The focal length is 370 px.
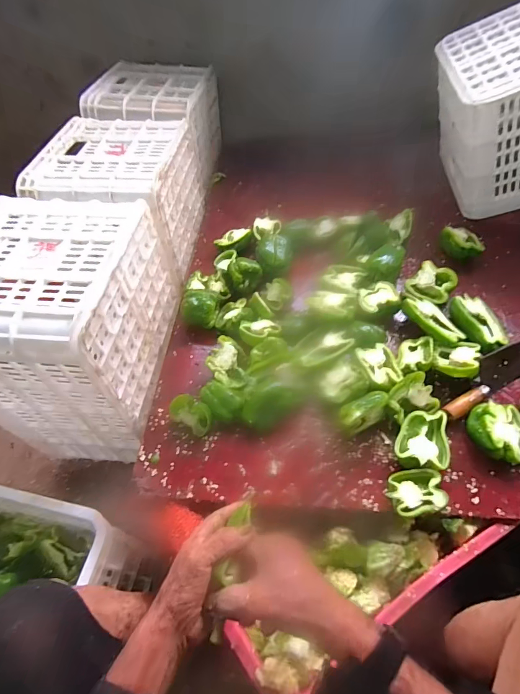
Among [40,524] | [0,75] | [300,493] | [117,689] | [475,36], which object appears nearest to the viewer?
[117,689]

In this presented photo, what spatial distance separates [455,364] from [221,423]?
1.364ft

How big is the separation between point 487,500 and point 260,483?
1.110 feet

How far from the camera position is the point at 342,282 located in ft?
2.473

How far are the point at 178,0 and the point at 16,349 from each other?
119.6cm

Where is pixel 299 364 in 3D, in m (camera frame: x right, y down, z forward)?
(0.071, 0.032, 0.666)

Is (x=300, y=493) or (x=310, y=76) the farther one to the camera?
(x=310, y=76)

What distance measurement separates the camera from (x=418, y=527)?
56.4 centimetres

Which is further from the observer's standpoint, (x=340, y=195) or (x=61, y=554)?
(x=340, y=195)

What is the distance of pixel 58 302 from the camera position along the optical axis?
0.542 m

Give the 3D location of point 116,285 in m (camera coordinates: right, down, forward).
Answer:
(-0.231, -0.100, 0.600)

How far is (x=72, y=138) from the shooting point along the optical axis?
2.781ft

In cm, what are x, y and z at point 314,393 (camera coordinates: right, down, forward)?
(9.5, 8.0, 64.1)

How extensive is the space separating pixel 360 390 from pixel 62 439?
2.071ft

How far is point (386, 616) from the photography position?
48.6cm

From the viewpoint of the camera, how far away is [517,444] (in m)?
0.565

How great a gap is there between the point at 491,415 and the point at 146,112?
39.83 inches

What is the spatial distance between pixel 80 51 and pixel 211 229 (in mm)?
816

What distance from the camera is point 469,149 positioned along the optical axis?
0.785 m

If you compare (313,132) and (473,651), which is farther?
(313,132)

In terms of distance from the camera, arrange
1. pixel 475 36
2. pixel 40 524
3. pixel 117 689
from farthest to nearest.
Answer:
pixel 475 36
pixel 40 524
pixel 117 689

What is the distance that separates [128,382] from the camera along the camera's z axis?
657 millimetres

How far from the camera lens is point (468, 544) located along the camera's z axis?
52.6cm
